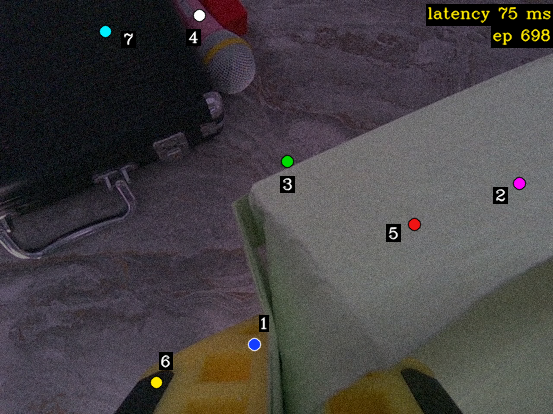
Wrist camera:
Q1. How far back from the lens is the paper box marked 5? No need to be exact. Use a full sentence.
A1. The camera is separated from the paper box marked 5 by 3 in.

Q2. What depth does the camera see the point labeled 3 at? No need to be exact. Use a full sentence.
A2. The point labeled 3 appears at a camera distance of 13 in.

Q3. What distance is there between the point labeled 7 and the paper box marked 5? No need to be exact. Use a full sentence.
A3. The segment joining the point labeled 7 and the paper box marked 5 has a length of 11 in.

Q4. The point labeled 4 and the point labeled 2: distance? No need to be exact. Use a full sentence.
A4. The actual distance between the point labeled 4 and the point labeled 2 is close to 13 in.

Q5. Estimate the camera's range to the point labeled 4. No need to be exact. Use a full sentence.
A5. From where the picture was taken, the point labeled 4 is about 13 in away.

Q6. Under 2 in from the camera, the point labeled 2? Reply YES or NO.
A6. NO

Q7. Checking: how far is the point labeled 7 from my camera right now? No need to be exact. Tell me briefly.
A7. The point labeled 7 sits 11 in from the camera.

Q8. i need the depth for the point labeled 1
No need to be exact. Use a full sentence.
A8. Relative to the camera, the point labeled 1 sits at a depth of 3 in.

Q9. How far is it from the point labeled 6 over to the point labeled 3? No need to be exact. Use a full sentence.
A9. The 3D distance between the point labeled 6 and the point labeled 3 comes to 11 in.

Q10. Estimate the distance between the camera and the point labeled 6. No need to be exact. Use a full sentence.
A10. The camera is separated from the point labeled 6 by 2 in.

